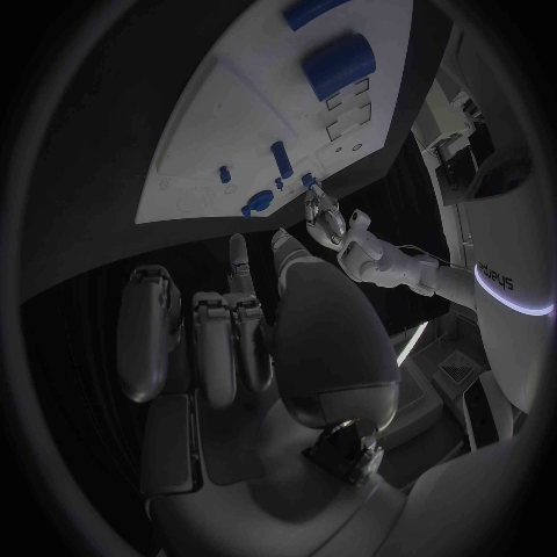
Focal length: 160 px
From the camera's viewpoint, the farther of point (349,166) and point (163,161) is point (349,166).
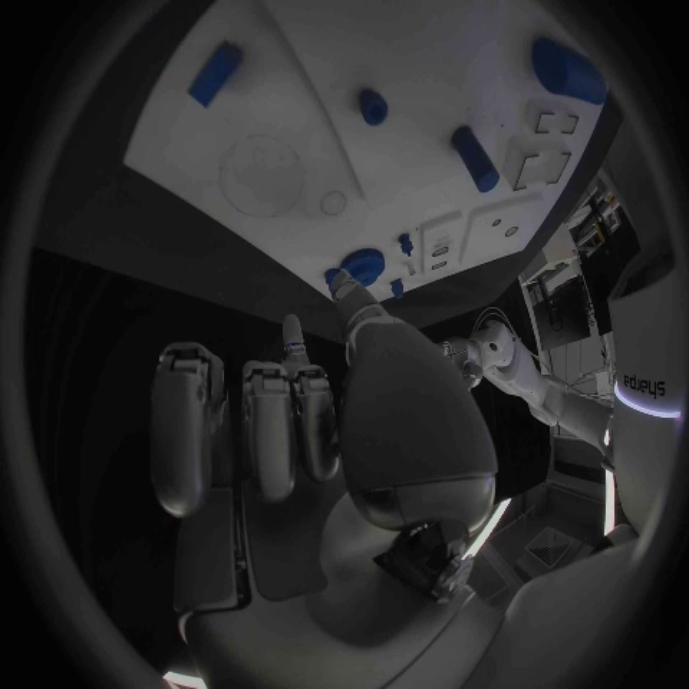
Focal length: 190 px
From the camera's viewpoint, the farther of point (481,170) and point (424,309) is point (424,309).
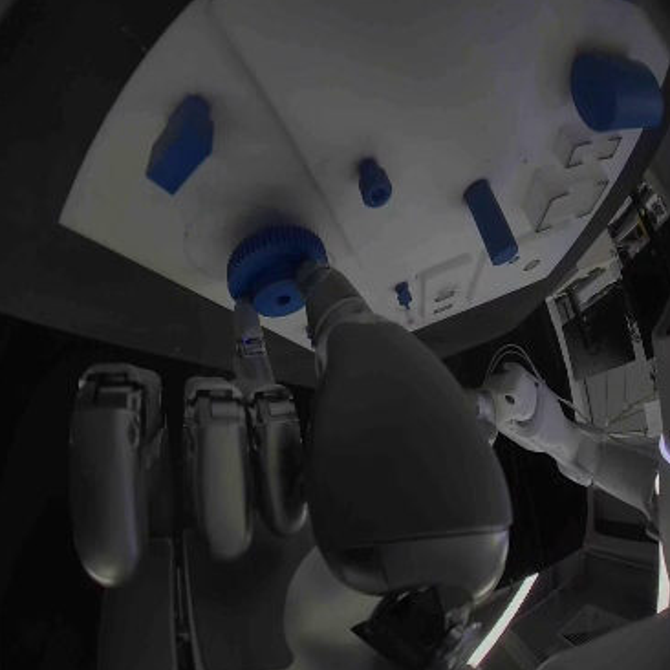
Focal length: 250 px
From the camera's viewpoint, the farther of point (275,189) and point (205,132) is point (275,189).
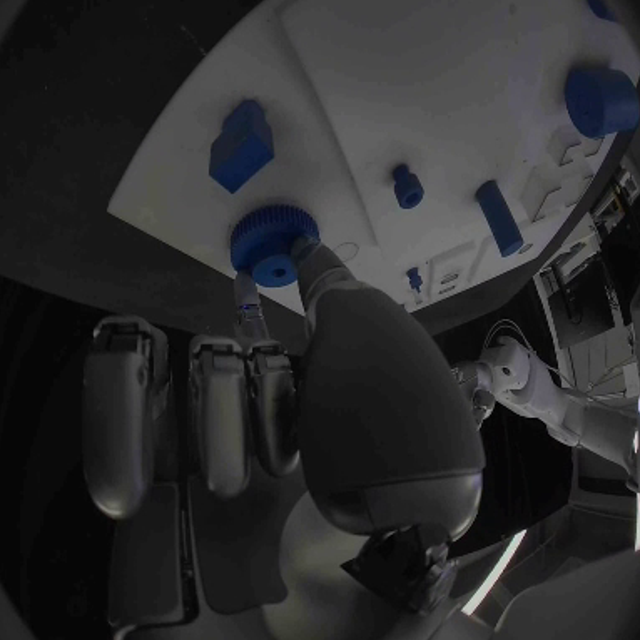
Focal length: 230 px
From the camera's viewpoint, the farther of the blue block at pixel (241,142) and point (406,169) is point (406,169).
